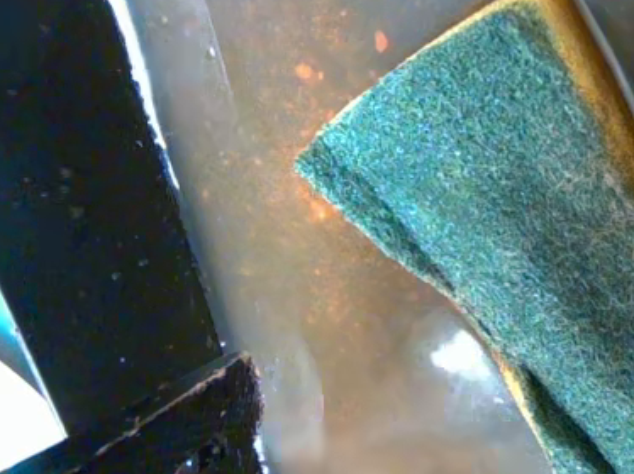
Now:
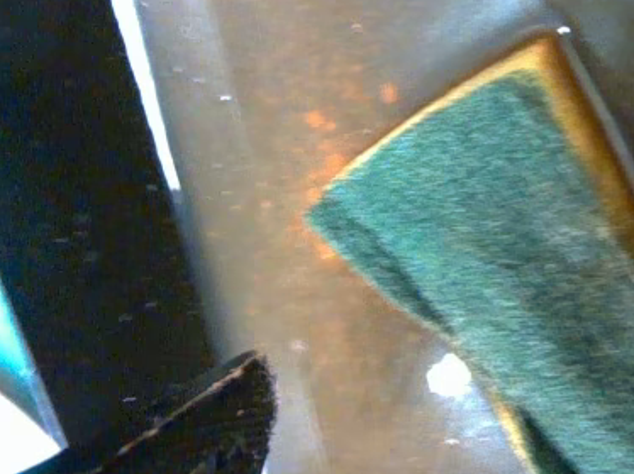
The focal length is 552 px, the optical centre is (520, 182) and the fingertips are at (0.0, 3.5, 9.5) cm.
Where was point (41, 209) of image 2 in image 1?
[24, 164]
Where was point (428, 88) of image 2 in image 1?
[421, 34]
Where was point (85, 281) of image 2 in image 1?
[73, 238]
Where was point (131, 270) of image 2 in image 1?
[122, 227]
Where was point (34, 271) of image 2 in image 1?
[19, 228]
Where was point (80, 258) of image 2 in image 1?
[68, 214]
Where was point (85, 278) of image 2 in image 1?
[73, 235]
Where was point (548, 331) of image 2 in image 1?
[550, 283]
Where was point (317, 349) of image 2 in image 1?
[316, 311]
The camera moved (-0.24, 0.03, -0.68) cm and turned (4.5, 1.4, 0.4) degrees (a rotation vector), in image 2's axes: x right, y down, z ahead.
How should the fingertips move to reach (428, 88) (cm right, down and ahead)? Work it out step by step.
Same point in image 1: (421, 34)
Lens distortion: small
With the camera's turn undone = (421, 34) rotated by (-4.5, -1.4, -0.4) degrees = (408, 80)
Shift in x = 408 - 428 = -20 px
Pixels from centre = 408 - 520 = -112 px
Depth = (focal length · move right - pixels from centre · move ahead) / shift = (552 · (-0.24) - (-112) · (-0.68)) / (-20) = (-132.48 - 76.16) / (-20) = -208.64 / (-20) = 10.4 cm
Right of the camera = (x - centre x) · depth / focal length = (428 - 520) · 10.4 / 552 = -1.7 cm
Down from the camera = (y - centre y) · depth / focal length = (88 - 182) · 10.4 / 552 = -1.8 cm
From the fingertips = (right, down, depth) - fingertips = (-1.7, -1.8, 10.4) - (0.0, 3.5, 9.5) = (-1.7, -5.3, 0.9) cm
Between the fingers? no
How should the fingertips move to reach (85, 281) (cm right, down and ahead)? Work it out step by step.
Same point in image 1: (73, 238)
Lens distortion: small
With the camera's turn undone = (73, 238) rotated by (-4.5, -1.4, -0.4) degrees = (45, 287)
Shift in x = 45 - 85 = -40 px
Pixels from centre = 45 - 520 = -475 px
Depth = (focal length · move right - pixels from centre · move ahead) / shift = (552 · (-0.24) - (-475) · (-0.68)) / (-40) = (-132.48 - 323) / (-40) = -455.48 / (-40) = 11.4 cm
Right of the camera = (x - centre x) · depth / focal length = (85 - 520) · 11.4 / 552 = -9.0 cm
Down from the camera = (y - centre y) · depth / focal length = (281 - 182) · 11.4 / 552 = 2.0 cm
From the fingertips = (right, down, depth) - fingertips = (-9.0, 2.0, 11.4) - (0.0, 3.5, 9.5) = (-9.0, -1.5, 1.9) cm
Between the fingers? no
